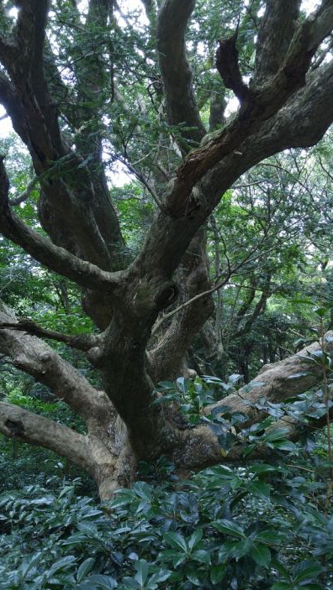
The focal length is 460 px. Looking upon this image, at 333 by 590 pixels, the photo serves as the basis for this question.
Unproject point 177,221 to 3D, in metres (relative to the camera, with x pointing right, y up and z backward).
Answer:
(0.07, 0.48, -3.05)

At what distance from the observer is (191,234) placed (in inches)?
125

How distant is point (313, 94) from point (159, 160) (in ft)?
6.95

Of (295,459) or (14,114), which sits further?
(14,114)

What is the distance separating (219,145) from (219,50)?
0.52m

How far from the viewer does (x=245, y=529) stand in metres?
1.37

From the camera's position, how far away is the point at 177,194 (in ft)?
9.43

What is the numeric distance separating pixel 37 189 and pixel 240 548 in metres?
6.93

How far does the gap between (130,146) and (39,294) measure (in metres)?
3.92

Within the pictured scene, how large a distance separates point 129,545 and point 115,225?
13.2 ft

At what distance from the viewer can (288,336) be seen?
8.62m

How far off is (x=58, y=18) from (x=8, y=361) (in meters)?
3.72

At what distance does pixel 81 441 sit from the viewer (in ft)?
14.2

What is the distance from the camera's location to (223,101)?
567 cm

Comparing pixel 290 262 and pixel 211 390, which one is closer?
pixel 211 390

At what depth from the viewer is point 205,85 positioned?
5.39m

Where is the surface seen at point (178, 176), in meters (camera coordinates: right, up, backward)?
(0.07, 0.69, -2.74)

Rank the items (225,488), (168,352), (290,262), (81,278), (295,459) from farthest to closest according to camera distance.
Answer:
(290,262) > (168,352) > (81,278) > (295,459) > (225,488)

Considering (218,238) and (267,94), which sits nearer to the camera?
(267,94)

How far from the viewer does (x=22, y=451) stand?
597cm

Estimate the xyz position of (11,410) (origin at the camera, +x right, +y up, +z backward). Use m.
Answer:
(-1.51, -1.13, -4.43)

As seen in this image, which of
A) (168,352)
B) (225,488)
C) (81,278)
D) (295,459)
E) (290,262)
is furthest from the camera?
(290,262)

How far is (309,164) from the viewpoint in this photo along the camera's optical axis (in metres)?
9.12
